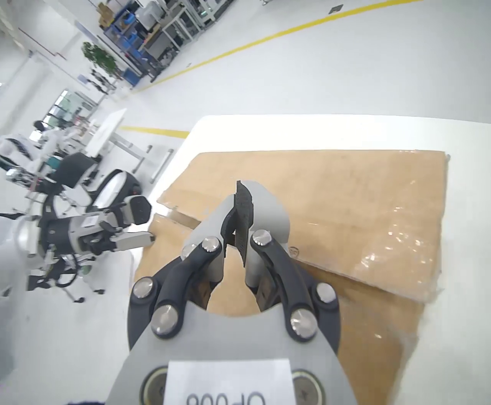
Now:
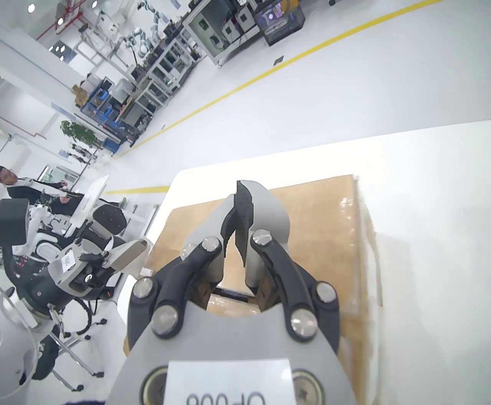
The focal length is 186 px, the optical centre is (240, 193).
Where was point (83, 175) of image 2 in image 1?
[100, 105]
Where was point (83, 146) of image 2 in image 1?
[103, 73]
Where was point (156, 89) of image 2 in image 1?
[187, 19]
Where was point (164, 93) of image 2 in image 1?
[195, 25]
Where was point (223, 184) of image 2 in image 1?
[253, 138]
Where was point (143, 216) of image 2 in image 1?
[156, 158]
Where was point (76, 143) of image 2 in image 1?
[96, 69]
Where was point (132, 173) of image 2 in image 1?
[150, 111]
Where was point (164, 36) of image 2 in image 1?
out of view
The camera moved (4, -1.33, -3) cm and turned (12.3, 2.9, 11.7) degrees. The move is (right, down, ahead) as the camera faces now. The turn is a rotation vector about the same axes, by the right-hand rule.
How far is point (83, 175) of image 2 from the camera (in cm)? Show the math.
Same point in image 1: (100, 105)
Lens distortion: too large to triangulate
Depth ≈ 512.9 cm
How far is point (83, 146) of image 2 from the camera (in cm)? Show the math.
Same point in image 1: (103, 73)
Lens distortion: too large to triangulate
Depth ≈ 493.5 cm
